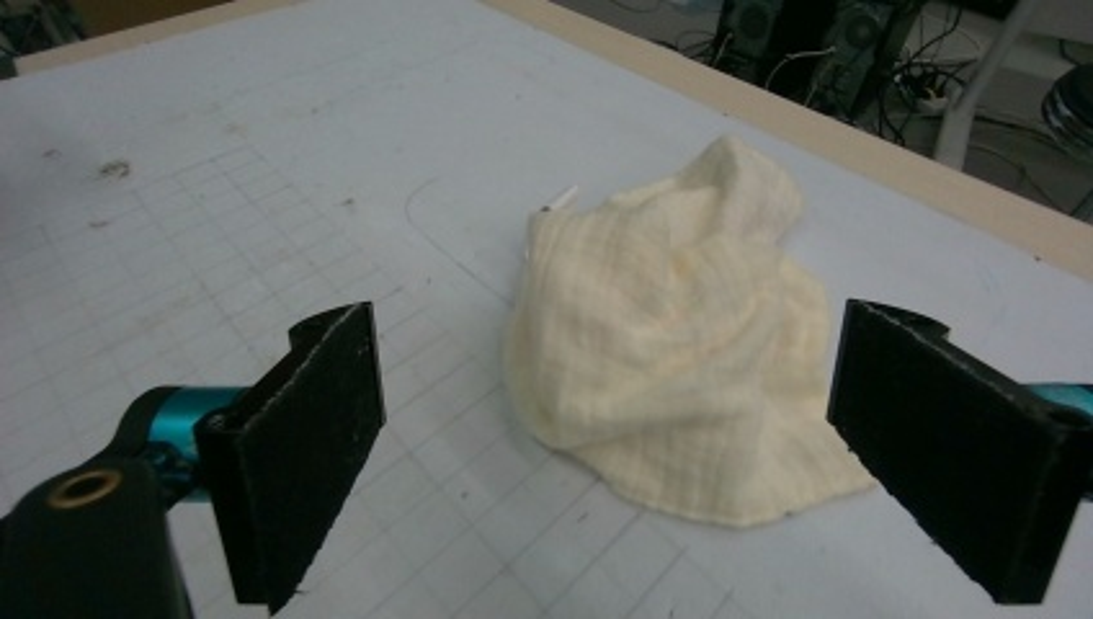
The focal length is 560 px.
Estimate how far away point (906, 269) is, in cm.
29.1
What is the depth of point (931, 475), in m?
0.077
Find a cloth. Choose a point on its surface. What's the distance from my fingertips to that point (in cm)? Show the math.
Where the fingertips would meet: pixel (590, 341), depth ≈ 11.2 cm
Cloth: pixel (666, 341), depth ≈ 20.2 cm
Ahead = object depth - fingertip depth = 20.2 - 11.2 = 9.0 cm
Right of the fingertips ≈ 3.5 cm
Down from the fingertips ≈ 0.5 cm
Straight-line distance = sqrt(ahead^2 + right^2 + down^2) = sqrt(9.0^2 + 3.5^2 + 0.5^2) = 9.7 cm
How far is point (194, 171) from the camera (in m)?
0.345
